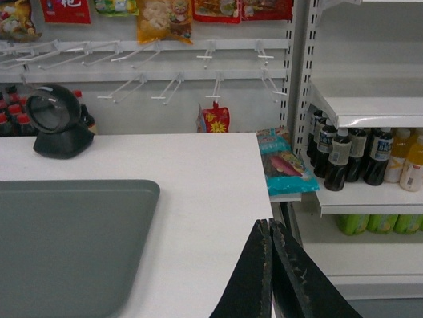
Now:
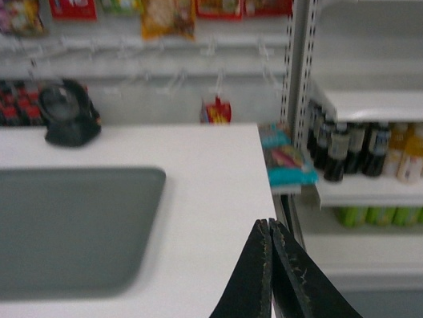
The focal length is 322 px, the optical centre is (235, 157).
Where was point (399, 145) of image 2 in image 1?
[401, 152]
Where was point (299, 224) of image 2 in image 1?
[299, 232]
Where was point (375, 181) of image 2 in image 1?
[377, 188]
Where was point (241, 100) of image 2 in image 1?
[239, 105]
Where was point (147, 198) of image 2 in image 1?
[139, 214]
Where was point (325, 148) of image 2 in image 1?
[326, 155]
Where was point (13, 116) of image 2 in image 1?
[3, 122]
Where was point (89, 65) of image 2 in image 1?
[83, 69]
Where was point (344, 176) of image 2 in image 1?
[346, 183]
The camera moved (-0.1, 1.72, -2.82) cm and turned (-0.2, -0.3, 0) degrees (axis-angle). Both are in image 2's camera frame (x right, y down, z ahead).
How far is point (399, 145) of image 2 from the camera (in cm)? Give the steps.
Match in image 1: (401, 152)
Lens distortion: small
With the camera's turn undone = (401, 152) rotated by (0.2, 0.3, 0) degrees = (403, 151)
Parallax in y = 151 − 145 = 6 px, too small to triangulate
Depth ≈ 101.1 cm
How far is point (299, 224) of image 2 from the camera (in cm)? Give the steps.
Match in image 1: (299, 232)
Lens distortion: small
With the camera's turn undone = (299, 232) rotated by (0.2, 0.3, 0) degrees = (301, 231)
Parallax in y = 231 − 224 = 7 px, too small to triangulate
Depth ≈ 120.1 cm
